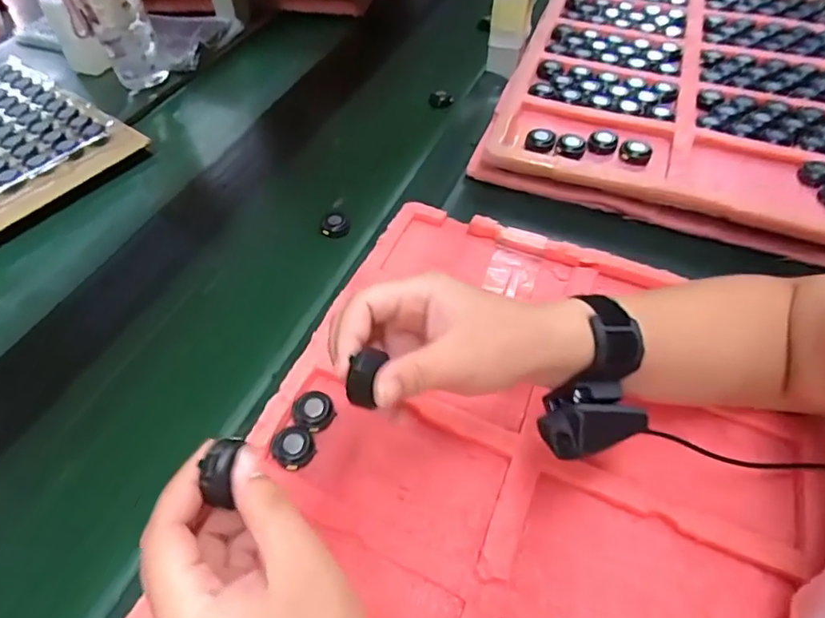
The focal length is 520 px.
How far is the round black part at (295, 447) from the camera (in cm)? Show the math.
Endpoints: (293, 424), (293, 471)
True span ≈ 3.3 cm
Span in pixels = 471 − 424 = 47 px
Distance from the camera = focal length × true span ÷ span in pixels = 520 × 3.3 ÷ 47 = 36.5 cm
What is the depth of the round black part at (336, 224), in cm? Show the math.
Endpoints: (320, 225), (350, 225)
True span ≈ 3.1 cm
Span in pixels = 350 − 320 = 30 px
Distance from the camera = focal length × true span ÷ span in pixels = 520 × 3.1 ÷ 30 = 53.7 cm
